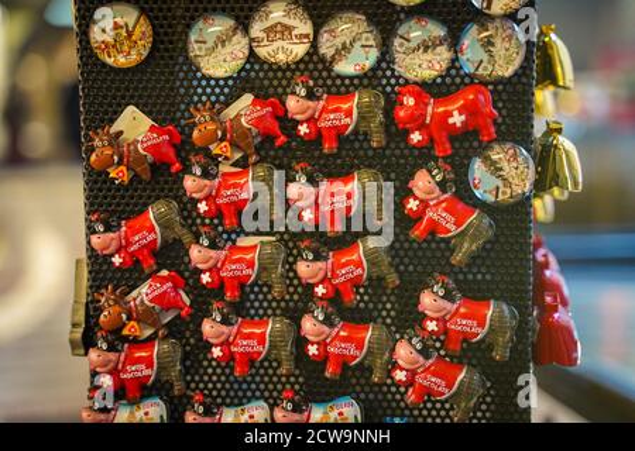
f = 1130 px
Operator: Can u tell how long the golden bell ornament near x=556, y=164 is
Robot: approx. 45 millimeters
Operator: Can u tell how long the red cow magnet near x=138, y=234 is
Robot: approx. 54 millimeters
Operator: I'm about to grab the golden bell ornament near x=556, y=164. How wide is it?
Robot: approx. 25 millimeters
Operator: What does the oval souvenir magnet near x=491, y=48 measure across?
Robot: approx. 38 millimeters
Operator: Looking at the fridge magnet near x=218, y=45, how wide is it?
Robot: approx. 34 millimeters
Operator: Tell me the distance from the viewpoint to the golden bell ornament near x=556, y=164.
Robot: approx. 657 millimeters
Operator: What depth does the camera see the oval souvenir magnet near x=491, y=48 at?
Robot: approx. 628 millimeters
